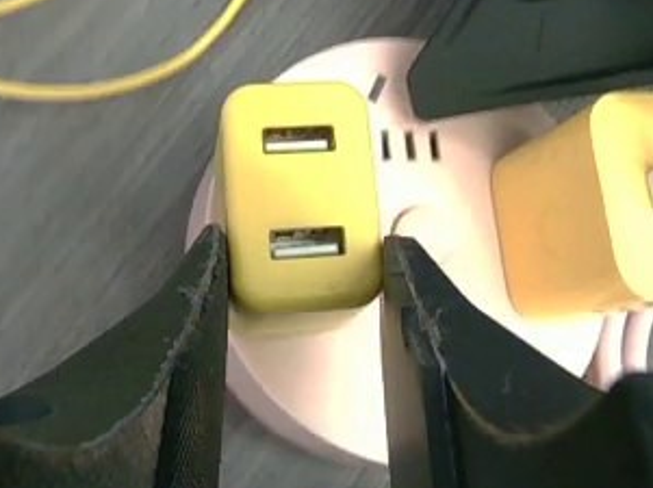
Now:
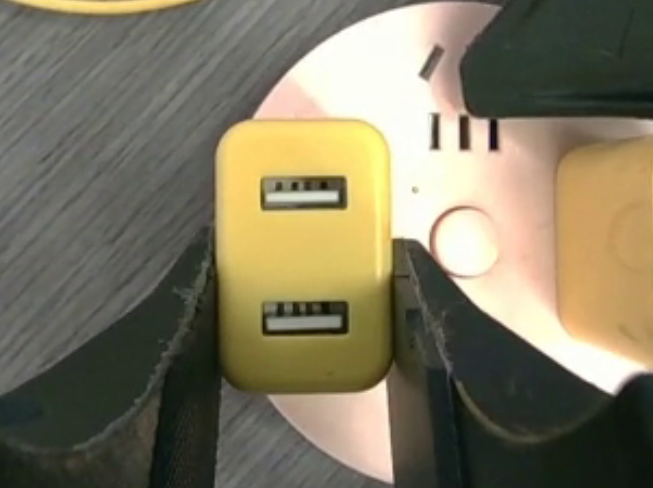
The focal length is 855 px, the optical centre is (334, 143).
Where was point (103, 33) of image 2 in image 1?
[78, 119]
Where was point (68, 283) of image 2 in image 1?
[62, 338]
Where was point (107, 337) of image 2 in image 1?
on the gripper
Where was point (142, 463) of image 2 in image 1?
on the gripper
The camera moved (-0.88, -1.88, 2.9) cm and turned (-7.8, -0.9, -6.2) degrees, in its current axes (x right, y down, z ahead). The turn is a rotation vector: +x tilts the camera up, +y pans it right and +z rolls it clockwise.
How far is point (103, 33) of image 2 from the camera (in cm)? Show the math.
Match in image 1: (78, 119)
Lens distortion: small
Without the rotation = (78, 119) rotated by (7.8, 0.9, 6.2) degrees = (99, -25)
Parallax in y = -25 - 33 = -58 px
Pixels from centre = -25 - 143 = -168 px
Depth = (focal length * move down - pixels from centre * move ahead) / parallax = (855 * (-1.88) - (-168) * 2.9) / (-58) = (-1607.4 - (-487.2)) / (-58) = -1120.2 / (-58) = 19.3 cm
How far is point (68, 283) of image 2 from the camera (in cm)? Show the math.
Match in image 1: (62, 338)
Lens distortion: small
Without the rotation = (62, 338) rotated by (7.8, 0.9, 6.2) degrees = (69, 189)
Parallax in y = 189 - 283 = -94 px
Pixels from centre = 189 - 143 = 46 px
Depth = (focal length * move down - pixels from centre * move ahead) / parallax = (855 * (-1.88) - 46 * 2.9) / (-94) = (-1607.4 - 133.4) / (-94) = -1740.8 / (-94) = 18.5 cm
